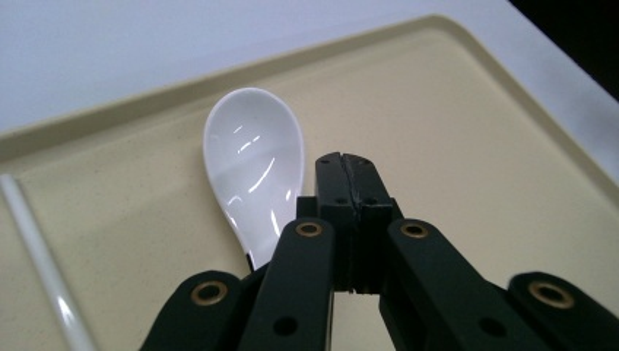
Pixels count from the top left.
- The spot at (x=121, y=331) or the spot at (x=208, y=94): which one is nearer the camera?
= spot at (x=121, y=331)
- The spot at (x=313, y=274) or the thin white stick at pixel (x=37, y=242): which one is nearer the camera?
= spot at (x=313, y=274)
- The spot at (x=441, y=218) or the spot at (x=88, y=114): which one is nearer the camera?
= spot at (x=88, y=114)
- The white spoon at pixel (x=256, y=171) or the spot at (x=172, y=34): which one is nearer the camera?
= white spoon at pixel (x=256, y=171)
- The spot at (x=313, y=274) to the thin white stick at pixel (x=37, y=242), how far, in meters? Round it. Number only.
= 0.10
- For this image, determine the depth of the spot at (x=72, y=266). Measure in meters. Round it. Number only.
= 0.10
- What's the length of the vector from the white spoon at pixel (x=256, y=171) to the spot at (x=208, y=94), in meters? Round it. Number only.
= 0.05
